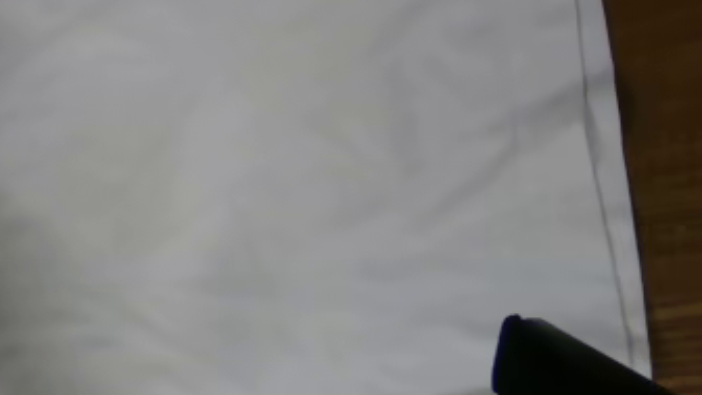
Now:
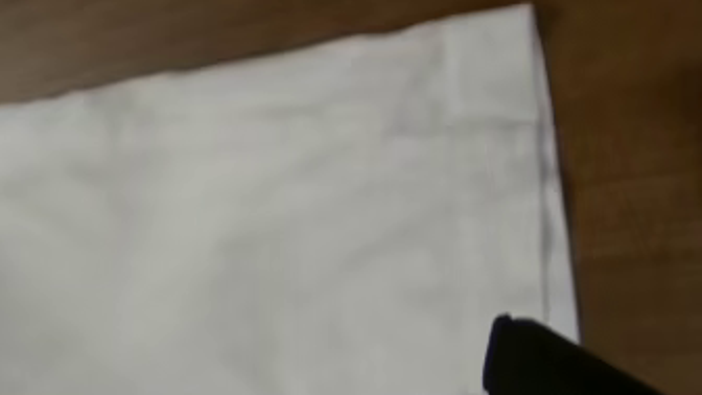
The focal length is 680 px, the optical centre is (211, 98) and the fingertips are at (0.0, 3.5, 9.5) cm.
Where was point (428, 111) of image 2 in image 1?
out of view
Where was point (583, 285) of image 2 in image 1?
out of view
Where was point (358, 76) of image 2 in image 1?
out of view
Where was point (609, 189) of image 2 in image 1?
out of view
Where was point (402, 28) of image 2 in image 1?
out of view
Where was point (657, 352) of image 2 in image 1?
[677, 42]
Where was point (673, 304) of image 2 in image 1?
out of view
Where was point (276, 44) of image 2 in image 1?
out of view
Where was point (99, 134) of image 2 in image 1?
out of view
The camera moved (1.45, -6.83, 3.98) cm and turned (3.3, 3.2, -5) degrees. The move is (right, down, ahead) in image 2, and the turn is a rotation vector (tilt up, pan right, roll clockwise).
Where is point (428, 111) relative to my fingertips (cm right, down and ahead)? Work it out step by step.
Same point in image 1: out of view, so can't triangulate
Depth ≈ 22.8 cm
Right of the camera = (x - centre x) * depth / focal length = (428 - 211) * 22.8 / 680 = 7.3 cm
Down from the camera = (y - centre y) * depth / focal length = (111 - 98) * 22.8 / 680 = 0.4 cm
Offset = (right, down, depth) - fingertips = (7.3, 0.4, 22.8) - (0.0, 3.5, 9.5) = (7.3, -3.1, 13.3) cm
Between the fingers? no
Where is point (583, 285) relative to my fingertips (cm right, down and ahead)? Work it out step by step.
Same point in image 1: out of view, so can't triangulate
Depth ≈ 20.9 cm
Right of the camera ≈ 11.6 cm
Down from the camera ≈ 5.8 cm
Offset = (right, down, depth) - fingertips = (11.6, 5.8, 20.9) - (0.0, 3.5, 9.5) = (11.6, 2.3, 11.4) cm
Between the fingers? no
